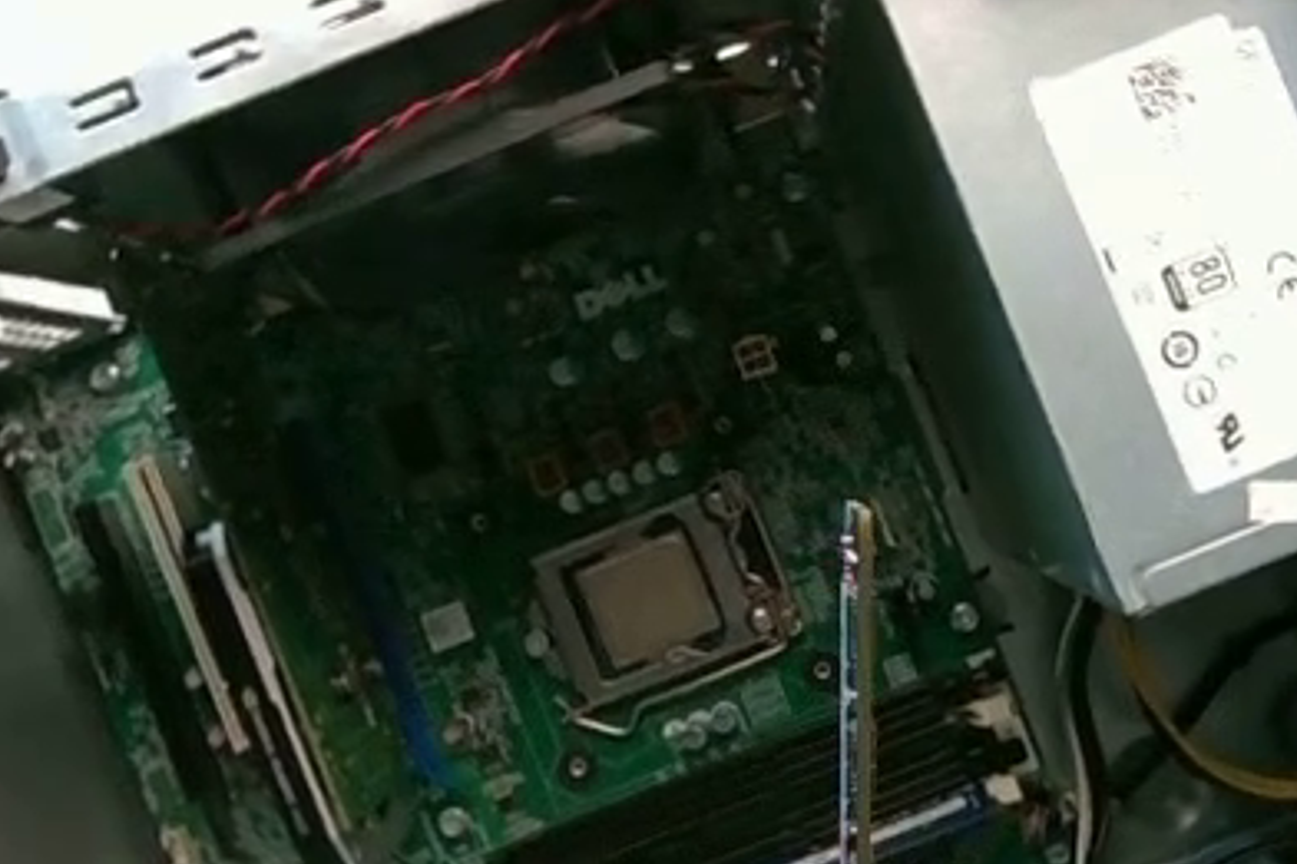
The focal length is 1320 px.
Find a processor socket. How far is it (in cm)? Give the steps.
Pixel: (663, 604)
Edge pixels: (558, 653), (776, 557)
Size in the image = sqrt((776 - 558)^2 + (653 - 557)^2) = 238 px
True size ≈ 6.7 cm
Distance from the camera = focal length * true size / size in the image = 1320 * 6.7 / 238 = 37.2 cm
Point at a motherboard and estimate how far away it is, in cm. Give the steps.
Pixel: (441, 547)
Edge pixels: (123, 747), (934, 461)
Size in the image = sqrt((934 - 123)^2 + (747 - 461)^2) = 860 px
True size ≈ 24.6 cm
Distance from the camera = focal length * true size / size in the image = 1320 * 24.6 / 860 = 37.8 cm
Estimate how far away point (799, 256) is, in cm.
37.3
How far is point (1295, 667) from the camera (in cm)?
38.4
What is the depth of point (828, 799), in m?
0.366
